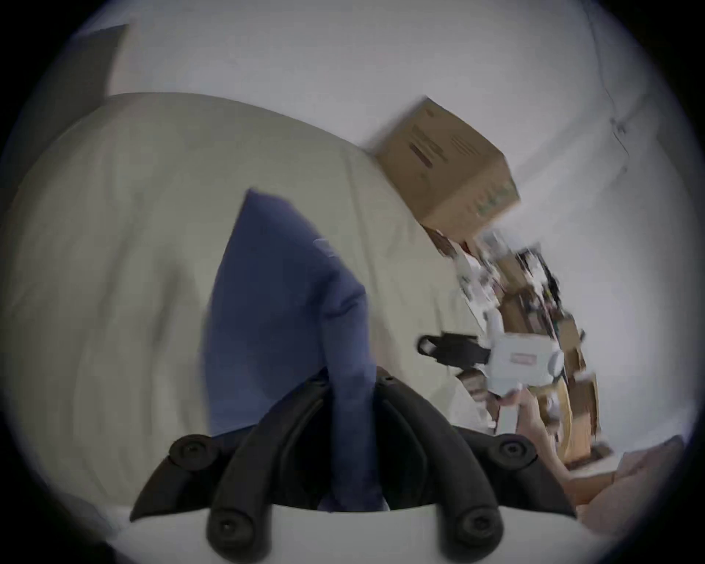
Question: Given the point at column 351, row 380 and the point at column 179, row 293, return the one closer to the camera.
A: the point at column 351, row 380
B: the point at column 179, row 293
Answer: A

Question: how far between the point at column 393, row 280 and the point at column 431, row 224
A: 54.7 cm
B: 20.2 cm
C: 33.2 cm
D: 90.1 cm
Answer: A

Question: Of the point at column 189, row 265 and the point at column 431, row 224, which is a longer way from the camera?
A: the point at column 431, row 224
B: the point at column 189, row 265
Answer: A

